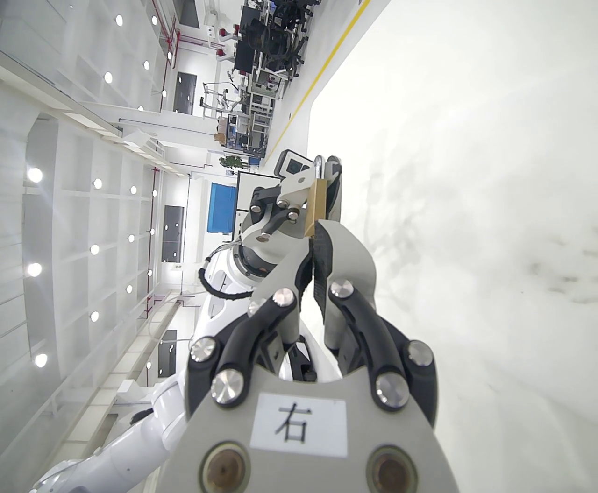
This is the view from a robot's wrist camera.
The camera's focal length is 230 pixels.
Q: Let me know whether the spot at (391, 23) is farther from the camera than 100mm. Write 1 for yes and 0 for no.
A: 1
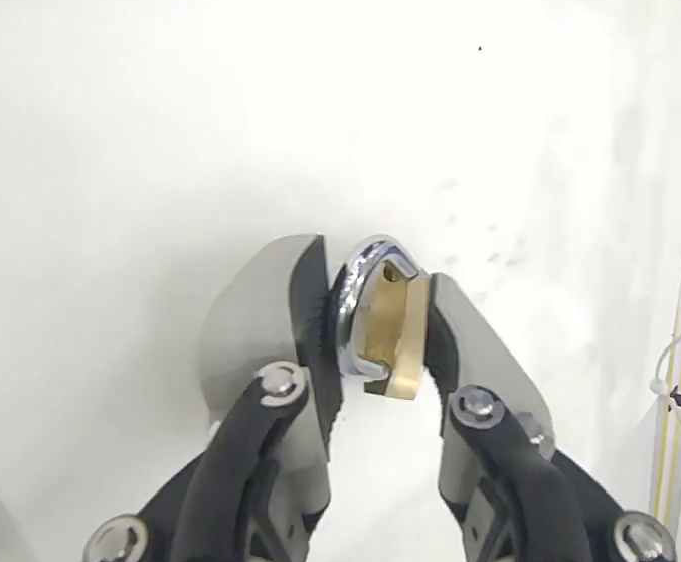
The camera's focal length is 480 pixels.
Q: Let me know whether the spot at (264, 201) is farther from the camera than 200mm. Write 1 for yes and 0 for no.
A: 0
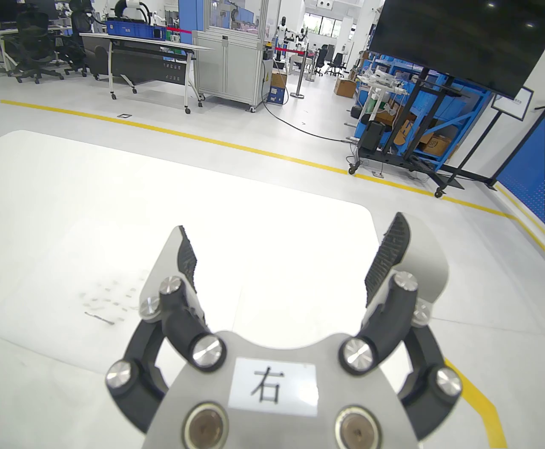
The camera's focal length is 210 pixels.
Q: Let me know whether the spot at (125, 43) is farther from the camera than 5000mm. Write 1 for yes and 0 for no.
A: 0
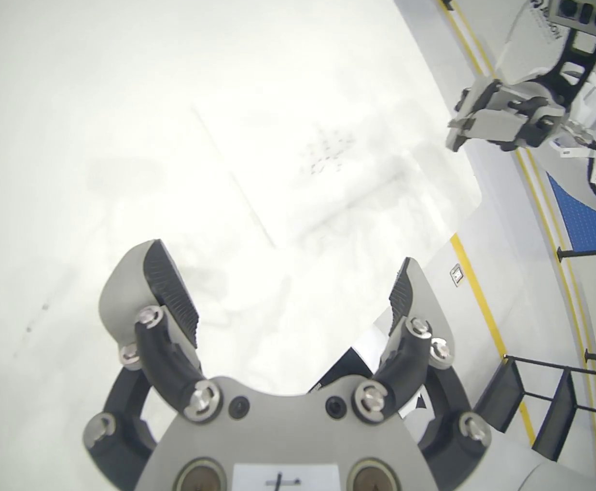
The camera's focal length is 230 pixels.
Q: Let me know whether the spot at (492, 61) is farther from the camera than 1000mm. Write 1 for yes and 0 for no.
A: 1
